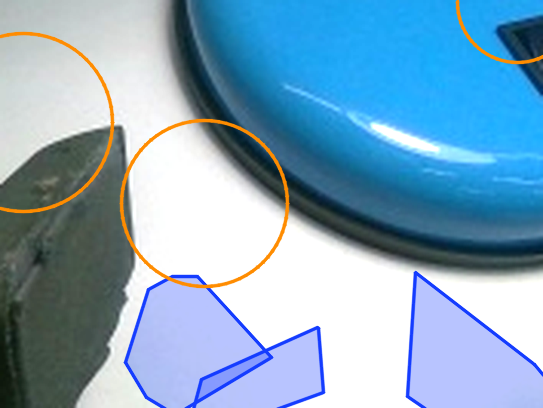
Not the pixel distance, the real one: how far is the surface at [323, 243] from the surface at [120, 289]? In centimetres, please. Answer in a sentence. The distance is about 6.0 cm.
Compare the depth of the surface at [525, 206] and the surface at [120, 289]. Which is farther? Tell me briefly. The surface at [525, 206].
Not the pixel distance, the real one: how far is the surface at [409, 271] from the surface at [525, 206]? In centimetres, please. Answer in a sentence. The distance is about 2.8 cm.
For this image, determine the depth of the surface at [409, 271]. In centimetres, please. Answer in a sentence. It's about 14.3 cm away.
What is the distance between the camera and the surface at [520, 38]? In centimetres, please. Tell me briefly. Depth: 14.3 cm.
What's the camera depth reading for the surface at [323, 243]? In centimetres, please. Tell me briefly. Somewhere near 14.4 cm.
